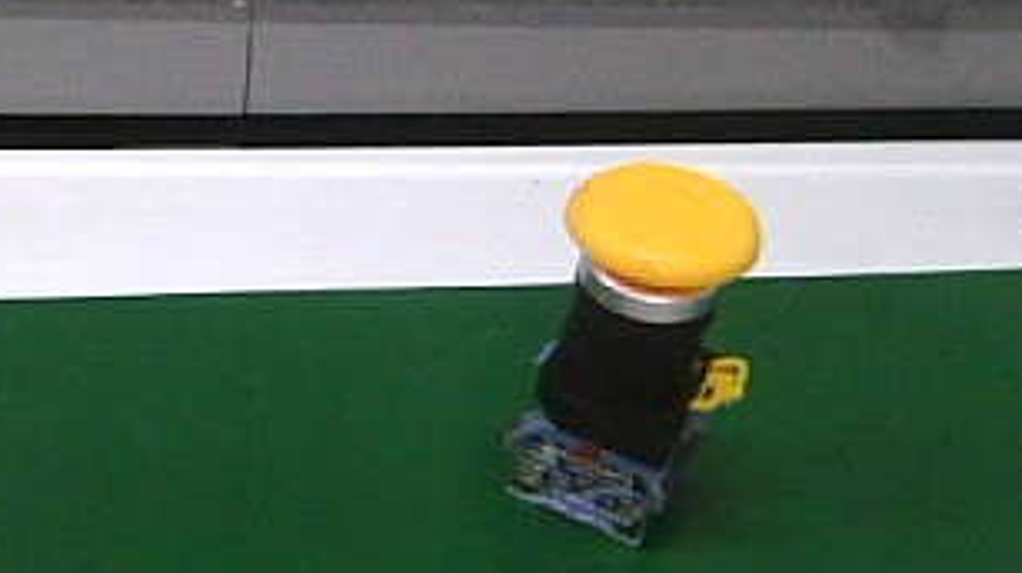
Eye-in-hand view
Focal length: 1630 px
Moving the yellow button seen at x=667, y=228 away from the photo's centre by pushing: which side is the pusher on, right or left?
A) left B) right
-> A)
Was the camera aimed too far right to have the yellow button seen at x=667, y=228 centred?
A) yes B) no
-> B)
